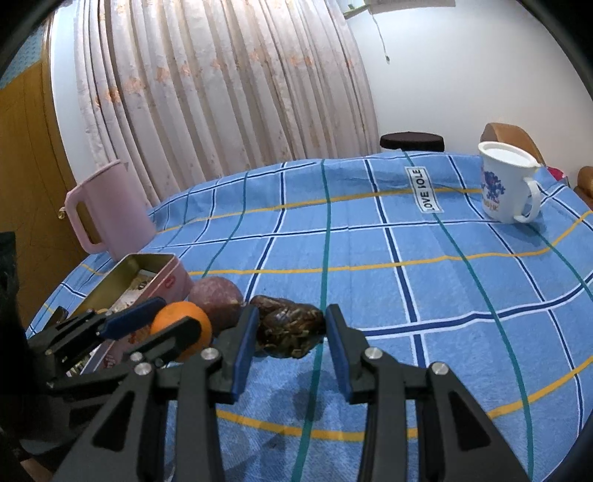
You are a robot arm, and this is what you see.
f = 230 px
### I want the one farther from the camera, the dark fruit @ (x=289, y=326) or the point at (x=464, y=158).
point at (x=464, y=158)

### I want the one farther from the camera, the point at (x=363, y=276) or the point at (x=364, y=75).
point at (x=364, y=75)

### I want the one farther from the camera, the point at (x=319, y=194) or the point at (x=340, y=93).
point at (x=340, y=93)

